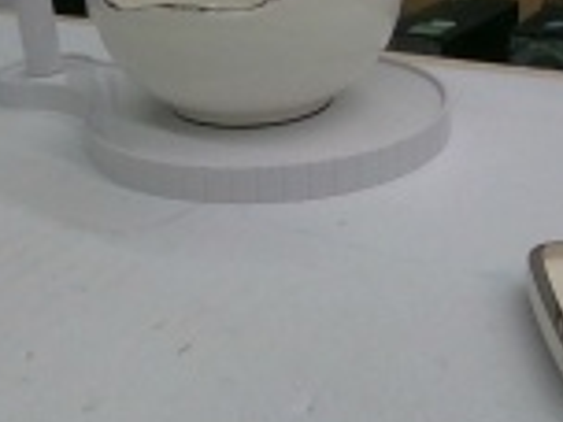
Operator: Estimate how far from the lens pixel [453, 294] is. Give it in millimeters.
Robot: 244 mm
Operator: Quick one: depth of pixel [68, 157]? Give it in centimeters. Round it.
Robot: 36 cm
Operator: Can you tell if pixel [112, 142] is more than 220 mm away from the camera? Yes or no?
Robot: Yes
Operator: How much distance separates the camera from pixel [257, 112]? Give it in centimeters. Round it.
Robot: 33 cm
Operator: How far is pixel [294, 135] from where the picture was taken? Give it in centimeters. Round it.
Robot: 33 cm
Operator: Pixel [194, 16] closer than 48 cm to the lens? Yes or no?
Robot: Yes
